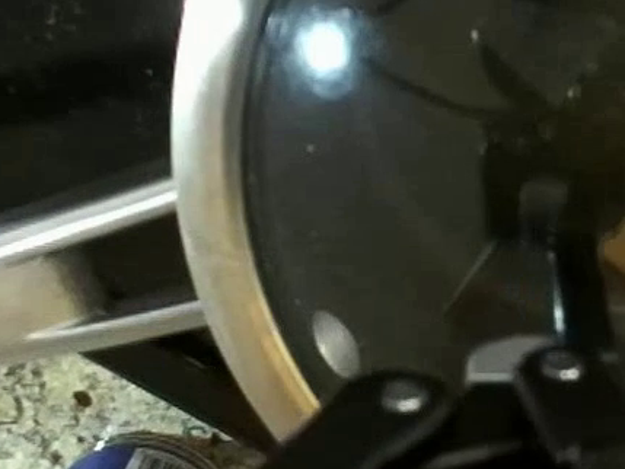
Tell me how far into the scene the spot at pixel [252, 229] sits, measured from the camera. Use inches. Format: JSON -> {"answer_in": 7.5}
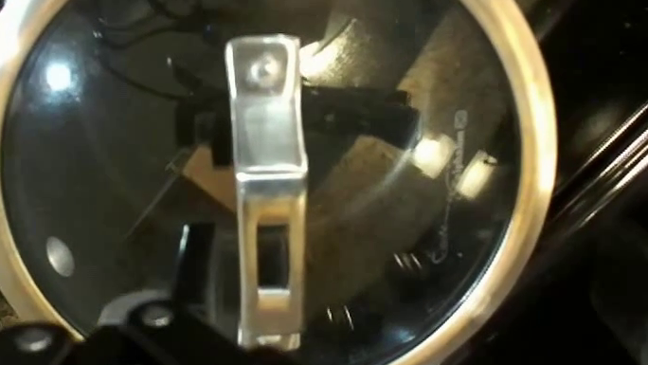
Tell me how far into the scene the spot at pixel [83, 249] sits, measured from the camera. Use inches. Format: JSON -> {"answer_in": 8.9}
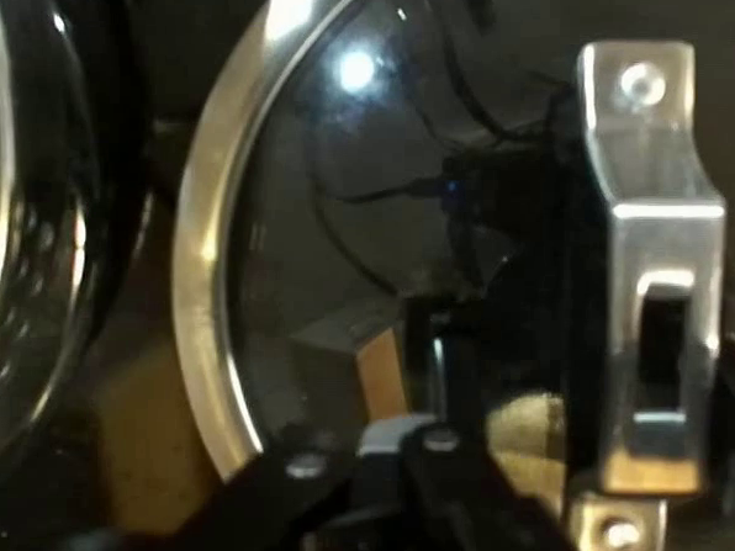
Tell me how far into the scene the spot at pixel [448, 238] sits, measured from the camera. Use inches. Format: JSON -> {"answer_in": 7.3}
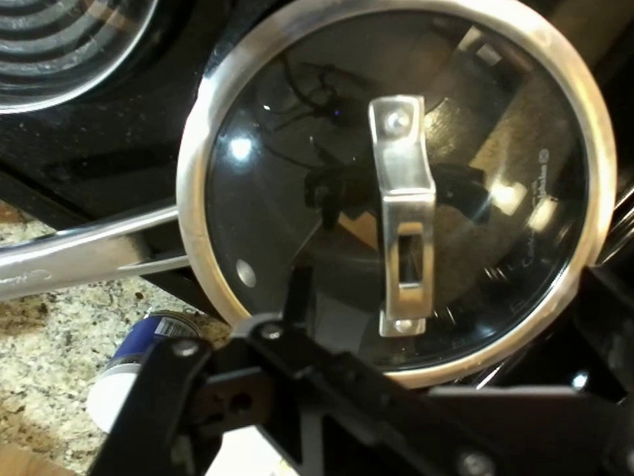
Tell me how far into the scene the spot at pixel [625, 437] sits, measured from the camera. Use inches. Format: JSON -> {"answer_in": 2.8}
